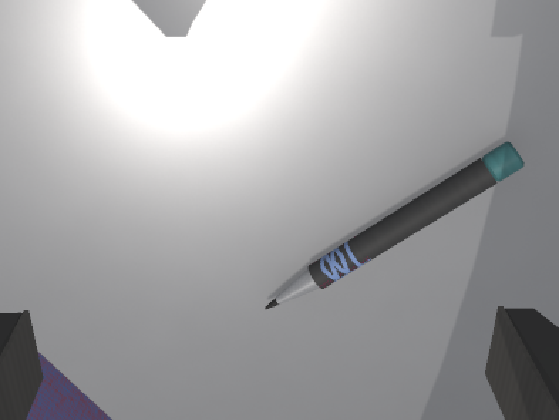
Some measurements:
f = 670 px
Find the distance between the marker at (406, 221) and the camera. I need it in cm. 25.3 centimeters
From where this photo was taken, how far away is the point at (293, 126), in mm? 245 millimeters
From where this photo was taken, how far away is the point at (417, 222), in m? 0.252 meters
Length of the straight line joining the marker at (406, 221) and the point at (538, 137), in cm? 5.7 centimeters
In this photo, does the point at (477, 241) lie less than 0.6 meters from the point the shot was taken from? yes
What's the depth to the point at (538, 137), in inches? 9.8 inches
